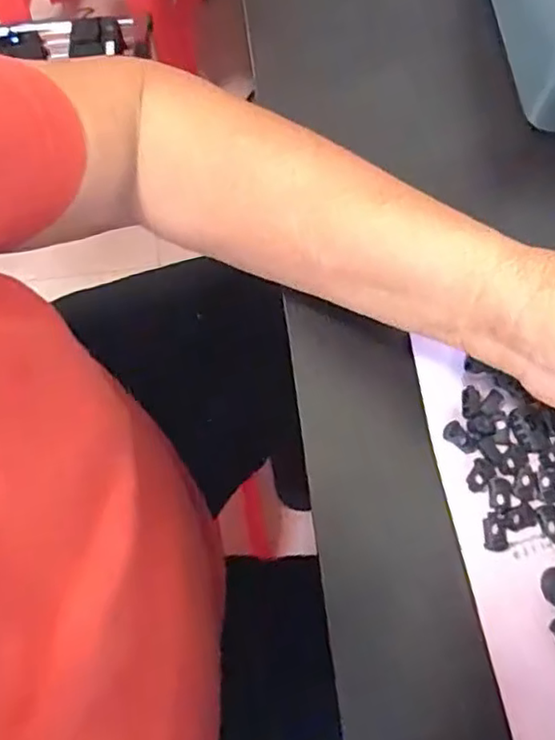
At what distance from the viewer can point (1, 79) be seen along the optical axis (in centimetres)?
23.3

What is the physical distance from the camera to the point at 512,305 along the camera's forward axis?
220mm

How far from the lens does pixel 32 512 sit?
0.246 meters

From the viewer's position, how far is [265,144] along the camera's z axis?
0.885 ft

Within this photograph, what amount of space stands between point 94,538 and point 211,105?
0.635 ft

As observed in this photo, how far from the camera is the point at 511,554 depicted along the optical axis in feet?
1.012

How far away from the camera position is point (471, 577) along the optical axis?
1.000 feet

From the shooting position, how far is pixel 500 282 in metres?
0.222

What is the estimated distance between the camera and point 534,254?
222 mm

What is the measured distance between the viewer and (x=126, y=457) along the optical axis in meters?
0.310

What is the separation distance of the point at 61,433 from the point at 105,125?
5.32 inches

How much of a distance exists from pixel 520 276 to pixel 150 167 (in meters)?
0.177

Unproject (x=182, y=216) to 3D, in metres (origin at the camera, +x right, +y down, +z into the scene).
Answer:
(-0.045, -0.077, 0.288)

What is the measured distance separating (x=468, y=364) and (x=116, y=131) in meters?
0.211

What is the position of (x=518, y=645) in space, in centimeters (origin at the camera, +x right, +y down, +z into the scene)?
(10.7, 11.1, 30.1)

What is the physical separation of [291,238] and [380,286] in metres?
0.045

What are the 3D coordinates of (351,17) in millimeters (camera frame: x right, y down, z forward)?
(70, -337, 510)
